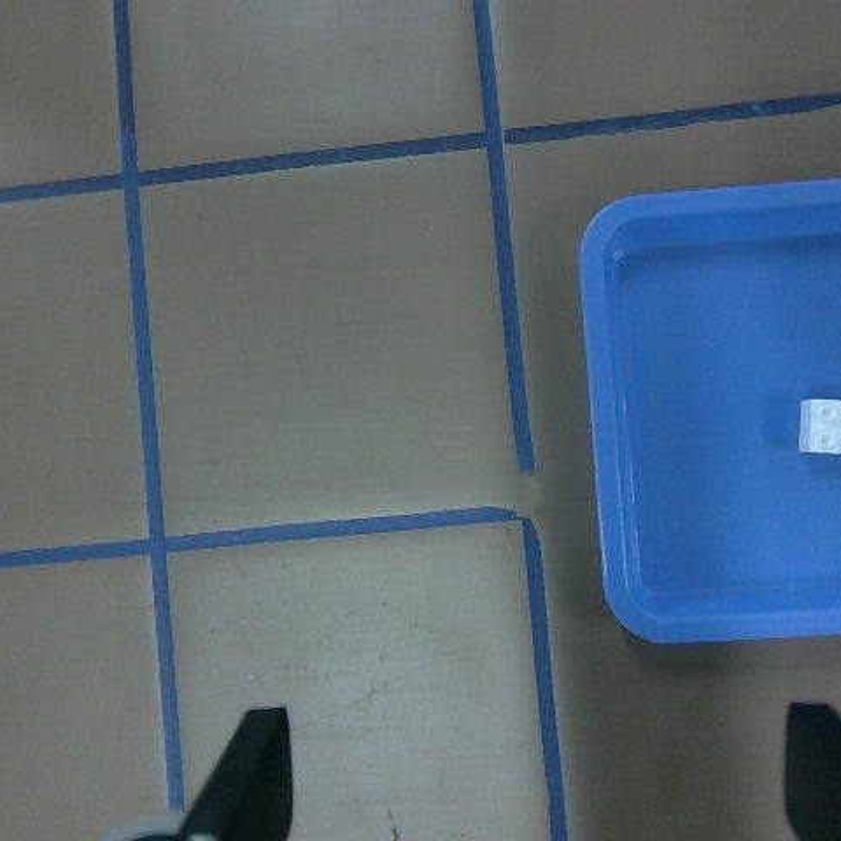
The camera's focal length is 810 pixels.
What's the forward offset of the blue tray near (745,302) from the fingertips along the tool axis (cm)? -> 36.0 cm
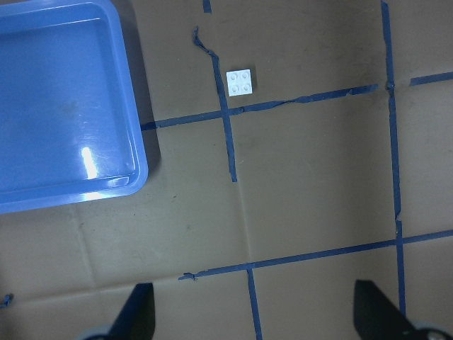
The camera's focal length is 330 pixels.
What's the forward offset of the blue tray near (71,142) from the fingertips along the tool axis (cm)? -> 31.8 cm
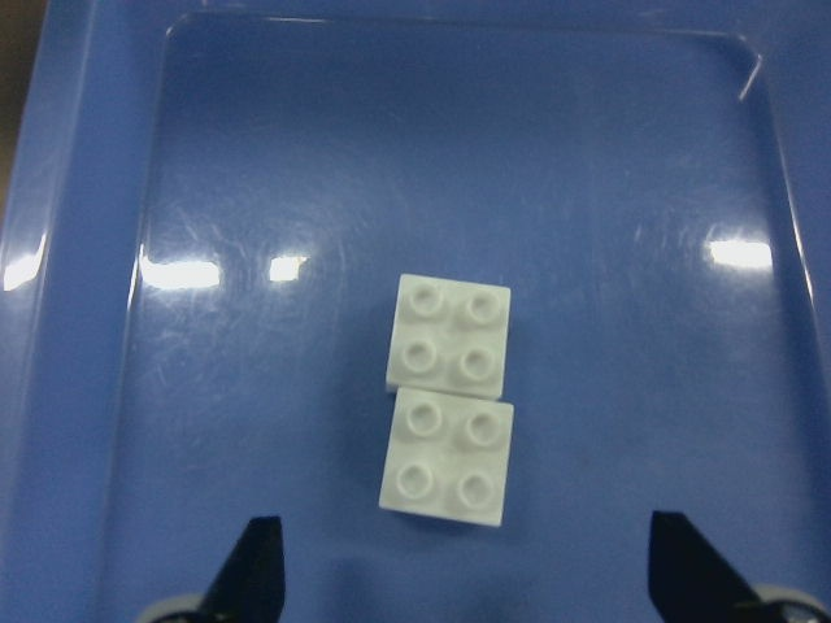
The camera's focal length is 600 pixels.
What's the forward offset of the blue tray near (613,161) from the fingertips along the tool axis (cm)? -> 5.7 cm
